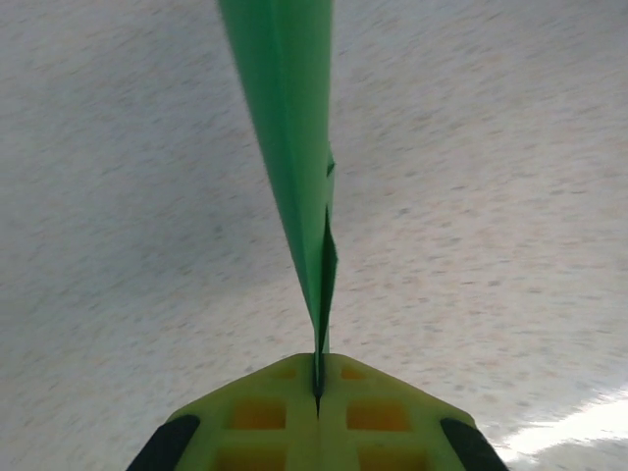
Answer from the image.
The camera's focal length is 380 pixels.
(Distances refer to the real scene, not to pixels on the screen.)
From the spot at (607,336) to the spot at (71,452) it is 39 cm.
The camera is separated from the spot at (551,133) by 25 cm.
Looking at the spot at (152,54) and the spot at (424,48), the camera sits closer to the spot at (424,48).
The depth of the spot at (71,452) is 29 cm.
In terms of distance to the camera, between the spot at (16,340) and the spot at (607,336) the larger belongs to the spot at (16,340).
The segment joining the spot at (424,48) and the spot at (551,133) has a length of 10 cm.
